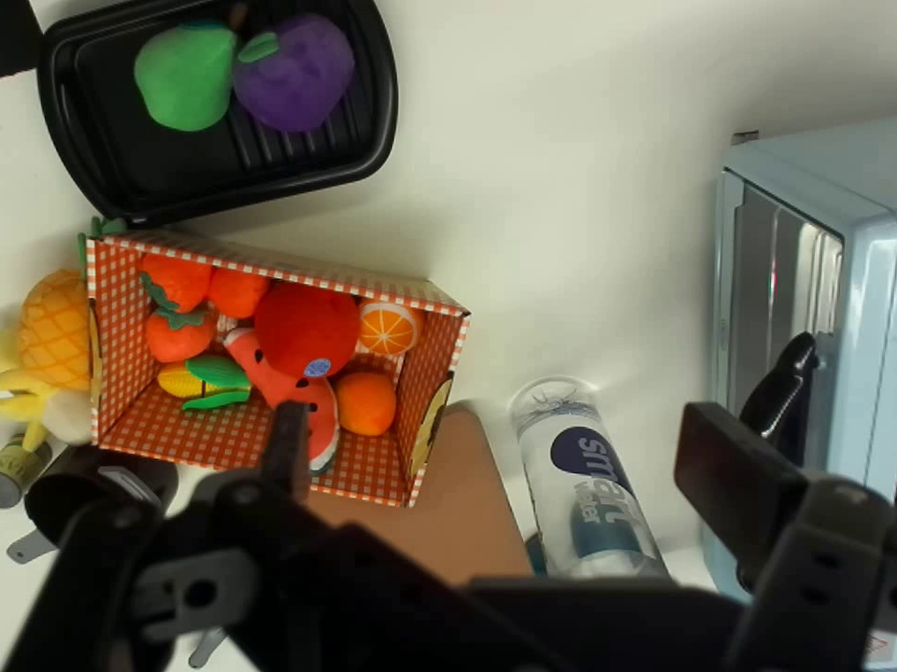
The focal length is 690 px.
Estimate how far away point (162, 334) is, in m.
0.539
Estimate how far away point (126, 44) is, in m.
0.502
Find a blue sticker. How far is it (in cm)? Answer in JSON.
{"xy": [581, 451], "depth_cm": 51.4}
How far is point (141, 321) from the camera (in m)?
0.545
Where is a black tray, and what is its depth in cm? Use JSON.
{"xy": [157, 175], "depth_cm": 54.6}
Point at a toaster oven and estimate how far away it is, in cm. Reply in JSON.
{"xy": [834, 197], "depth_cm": 35.9}
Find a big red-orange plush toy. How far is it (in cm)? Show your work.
Location: (306, 315)
Edge pixels: (254, 322), (355, 343)
Apparent span = √((355 − 254)² + (343 − 322)²) = 103 px
Real span ≈ 7.8 cm
Distance from the camera = focal length × real span / apparent span = 690 × 7.8 / 103 = 52.3 cm
